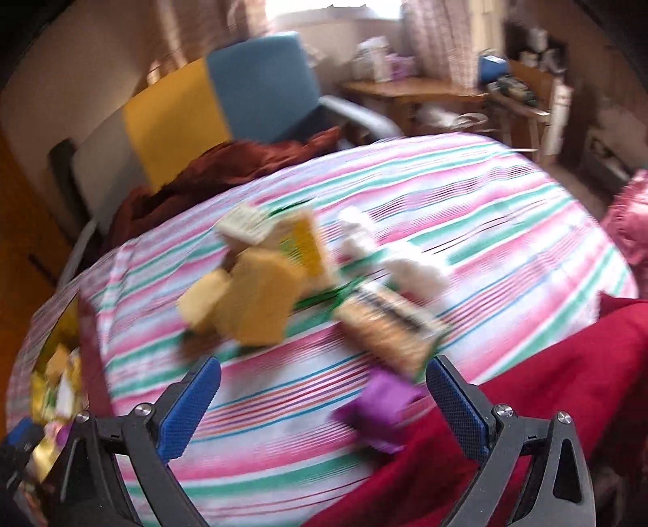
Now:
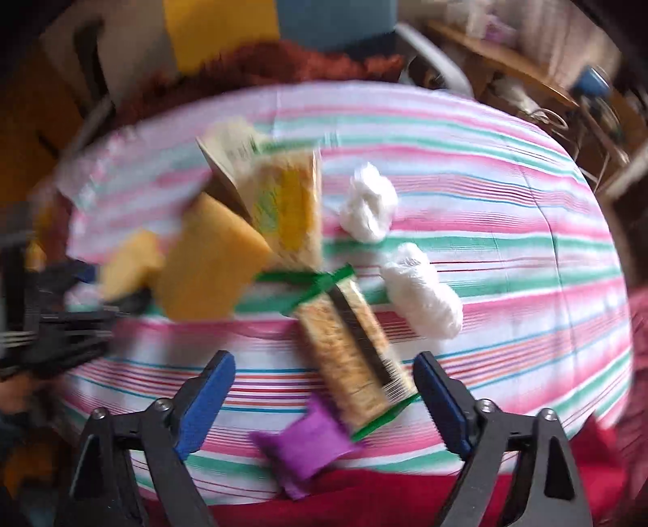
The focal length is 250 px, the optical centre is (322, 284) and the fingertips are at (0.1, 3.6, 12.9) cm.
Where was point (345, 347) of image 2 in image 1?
[381, 319]
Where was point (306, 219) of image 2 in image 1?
[318, 253]
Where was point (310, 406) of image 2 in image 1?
[370, 376]
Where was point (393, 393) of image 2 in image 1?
[427, 334]
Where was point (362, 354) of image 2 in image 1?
[395, 318]
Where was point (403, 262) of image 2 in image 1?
[395, 254]
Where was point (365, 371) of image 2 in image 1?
[403, 328]
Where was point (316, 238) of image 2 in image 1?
[329, 265]
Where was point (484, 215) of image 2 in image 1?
[441, 211]
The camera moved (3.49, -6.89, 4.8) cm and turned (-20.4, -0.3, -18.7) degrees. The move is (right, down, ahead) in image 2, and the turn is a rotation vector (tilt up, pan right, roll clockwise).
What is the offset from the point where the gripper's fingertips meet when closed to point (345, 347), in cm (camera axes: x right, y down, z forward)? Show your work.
Same point in image 1: (381, 319)
Lens distortion: small
Corrected for the turn = (381, 319) rotated by (20.4, 0.3, 18.7) degrees = (383, 248)
Disparity in y = 248 - 347 = -99 px
Pixels from centre = 248 - 284 = -36 px
Depth = (focal length * move down - pixels from centre * move ahead) / disparity = (250 * (-6.89) - (-36) * 4.8) / (-99) = (-1722.5 - (-172.8)) / (-99) = -1549.7 / (-99) = 15.7 cm
Right of the camera: about 1.5 cm
Down from the camera: about 4.1 cm
Offset = (right, down, depth) - fingertips = (1.5, 4.1, 15.7) - (0.1, 3.6, 12.9) = (1.4, 0.5, 2.8) cm
Between the fingers? no
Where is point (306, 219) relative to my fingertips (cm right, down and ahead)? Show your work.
Same point in image 1: (318, 253)
Lens distortion: small
Corrected for the turn = (318, 253) rotated by (20.4, 0.3, 18.7) degrees = (346, 156)
Disparity in y = 156 - 219 = -63 px
Pixels from centre = 156 - 284 = -128 px
Depth = (focal length * move down - pixels from centre * move ahead) / disparity = (250 * (-6.89) - (-128) * 4.8) / (-63) = (-1722.5 - (-614.4)) / (-63) = -1108.1 / (-63) = 17.6 cm
Right of the camera = (x - centre x) * depth / focal length = (306 - 322) * 17.6 / 250 = -1.1 cm
Down from the camera = (y - centre y) * depth / focal length = (219 - 284) * 17.6 / 250 = -4.6 cm
Offset = (right, down, depth) - fingertips = (-1.1, -4.6, 17.6) - (0.1, 3.6, 12.9) = (-1.2, -8.2, 4.7) cm
Between the fingers? no
